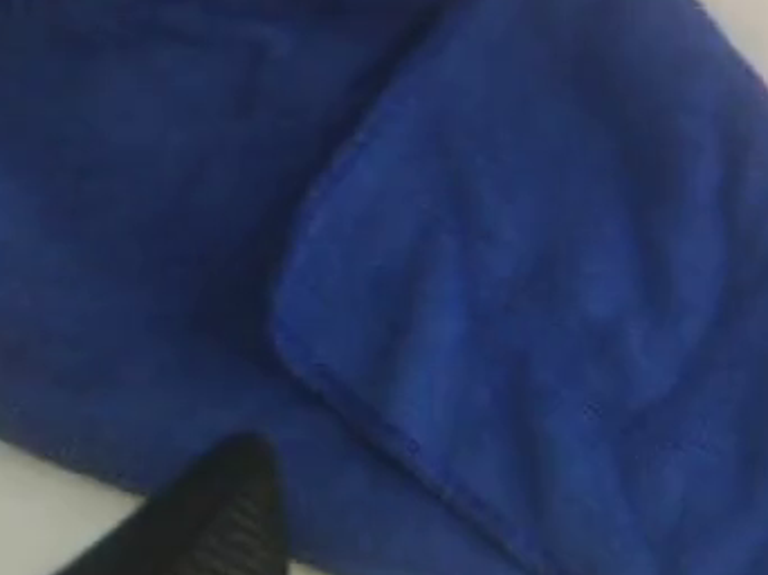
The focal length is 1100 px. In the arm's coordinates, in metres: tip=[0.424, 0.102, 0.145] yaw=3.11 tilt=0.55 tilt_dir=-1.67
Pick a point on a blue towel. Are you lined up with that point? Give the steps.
Blue towel: at (245, 117)
Going straight down, the gripper lands at: (505, 486)
Error right in the picture: about -0.064 m
Error up in the picture: about 0.084 m
Picture right, in the arm's axes = (cos(yaw), sin(yaw)) = (cos(3.11), sin(3.11)) = (-1.000, 0.032)
Picture up, in the arm's axes = (-sin(yaw), cos(yaw)) = (-0.032, -1.000)
Move = error right * picture right + error up * picture up = -0.064 * (-1.000, 0.032) + 0.084 * (-0.032, -1.000) = (0.061, -0.086) m
Goal = tip + move = (0.424, 0.102) + (0.061, -0.086) = (0.485, 0.016) m
Distance to move = sqrt(0.061^2 + (-0.086)^2) = 0.105 m
Lined up (within 0.02 m)? 0.105 >= 0.02, so no
